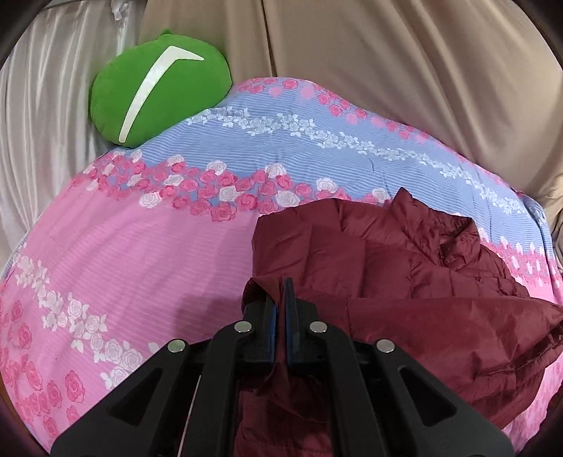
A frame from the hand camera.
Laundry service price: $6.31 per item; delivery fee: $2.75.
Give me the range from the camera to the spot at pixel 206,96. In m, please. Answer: 0.428 meters
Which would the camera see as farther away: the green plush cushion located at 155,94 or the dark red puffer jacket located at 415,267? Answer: the green plush cushion
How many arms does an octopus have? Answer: An octopus has eight arms.
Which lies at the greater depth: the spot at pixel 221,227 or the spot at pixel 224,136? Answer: the spot at pixel 224,136
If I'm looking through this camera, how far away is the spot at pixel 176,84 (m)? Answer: 0.371 meters
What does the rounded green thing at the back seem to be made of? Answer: It seems to be made of soft, plush fabric with some kind of stuffing.
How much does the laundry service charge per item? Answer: $6.31 per item
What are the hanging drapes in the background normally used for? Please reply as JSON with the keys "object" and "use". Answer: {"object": "curtains", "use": "covering a window to block light and give privacy"}
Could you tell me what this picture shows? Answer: A shiny dark red garment is spread on a pink and blue floral cover, with a green cushion and pale curtains behind it and black gripper parts in the foreground.
